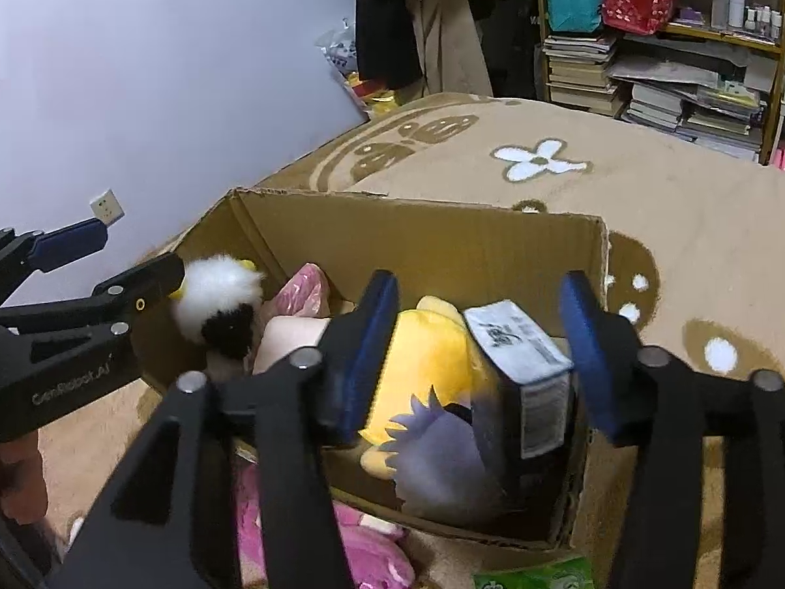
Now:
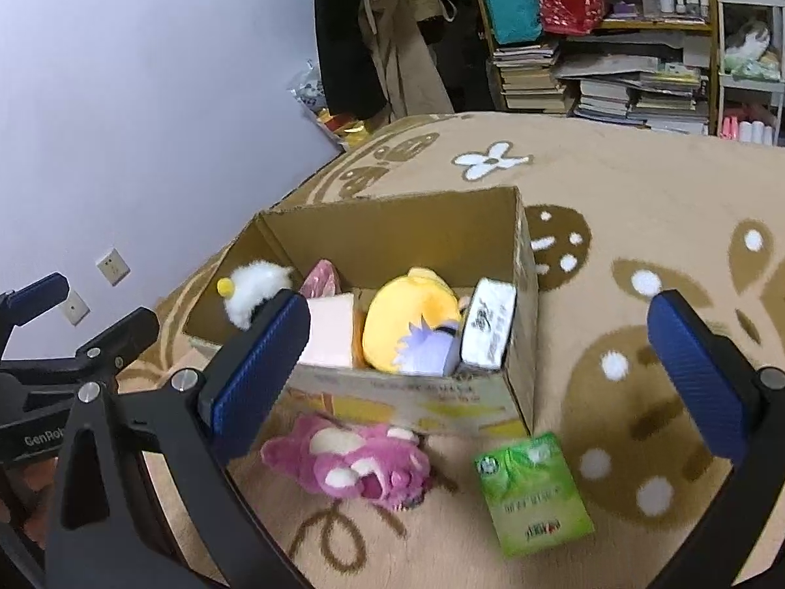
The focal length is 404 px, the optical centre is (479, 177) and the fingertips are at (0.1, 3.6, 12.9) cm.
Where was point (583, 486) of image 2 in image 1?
out of view
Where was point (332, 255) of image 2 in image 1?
[322, 258]
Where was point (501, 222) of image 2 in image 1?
[563, 257]
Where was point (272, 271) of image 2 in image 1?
[237, 274]
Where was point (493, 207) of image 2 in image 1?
[555, 237]
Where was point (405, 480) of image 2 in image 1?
[380, 588]
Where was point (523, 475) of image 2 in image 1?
out of view
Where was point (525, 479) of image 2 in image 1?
out of view
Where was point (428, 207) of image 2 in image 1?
[460, 221]
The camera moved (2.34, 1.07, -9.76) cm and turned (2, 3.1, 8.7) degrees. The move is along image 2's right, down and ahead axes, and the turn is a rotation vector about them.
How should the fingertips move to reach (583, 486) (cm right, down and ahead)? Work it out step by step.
In image 1: out of view, so can't triangulate
Estimated depth: about 19.3 cm
Right of the camera: about 6.5 cm
Down from the camera: about 19.6 cm
Offset = (right, down, depth) - fingertips = (6.5, 19.6, 19.3) - (0.1, 3.6, 12.9) = (6.4, 16.0, 6.4) cm
Between the fingers? no
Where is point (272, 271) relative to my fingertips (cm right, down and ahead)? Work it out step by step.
In image 1: (237, 274)
Lens distortion: too large to triangulate
Estimated depth: about 29.0 cm
Right of the camera: about -16.8 cm
Down from the camera: about 7.6 cm
Offset = (right, down, depth) - fingertips = (-16.8, 7.6, 29.0) - (0.1, 3.6, 12.9) = (-16.9, 4.0, 16.1) cm
Between the fingers? no
